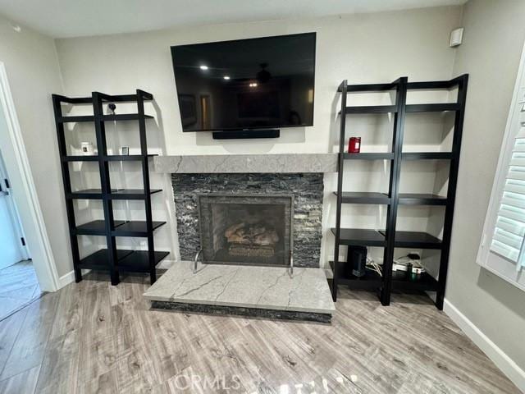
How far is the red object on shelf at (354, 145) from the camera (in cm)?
183.5
